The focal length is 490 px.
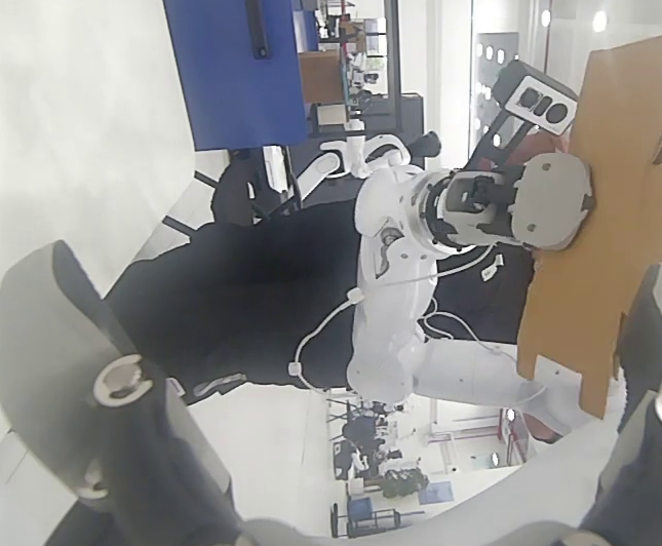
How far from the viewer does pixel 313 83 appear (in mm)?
870

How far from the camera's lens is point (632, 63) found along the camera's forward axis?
0.797ft

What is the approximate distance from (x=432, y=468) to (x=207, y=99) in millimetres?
7084

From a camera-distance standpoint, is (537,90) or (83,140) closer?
(537,90)

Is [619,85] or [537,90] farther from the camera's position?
[537,90]

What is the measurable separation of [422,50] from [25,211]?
7770 millimetres

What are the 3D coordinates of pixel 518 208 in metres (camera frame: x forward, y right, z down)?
(0.291, 0.116, -0.040)

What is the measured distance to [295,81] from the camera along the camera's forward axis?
29.69 inches

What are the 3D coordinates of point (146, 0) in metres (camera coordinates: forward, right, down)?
(0.572, -0.211, -0.311)

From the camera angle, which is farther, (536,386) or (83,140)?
(536,386)

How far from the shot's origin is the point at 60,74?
40.1 centimetres

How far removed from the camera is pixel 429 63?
7.239 meters

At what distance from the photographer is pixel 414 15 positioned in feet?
23.025

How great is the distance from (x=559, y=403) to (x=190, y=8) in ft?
2.400

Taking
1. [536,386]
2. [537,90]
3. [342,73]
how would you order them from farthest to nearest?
[342,73] → [536,386] → [537,90]

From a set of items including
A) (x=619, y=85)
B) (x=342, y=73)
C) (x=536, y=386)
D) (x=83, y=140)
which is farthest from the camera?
(x=342, y=73)

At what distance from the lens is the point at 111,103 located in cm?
48.3

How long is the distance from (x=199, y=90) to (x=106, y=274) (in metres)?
0.384

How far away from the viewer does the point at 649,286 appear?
0.105m

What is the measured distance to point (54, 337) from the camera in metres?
0.085

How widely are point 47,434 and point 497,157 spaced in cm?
37.8

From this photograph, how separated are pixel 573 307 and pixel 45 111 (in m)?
0.390

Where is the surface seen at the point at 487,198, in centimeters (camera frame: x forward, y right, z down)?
(31.7, 10.4, -5.0)
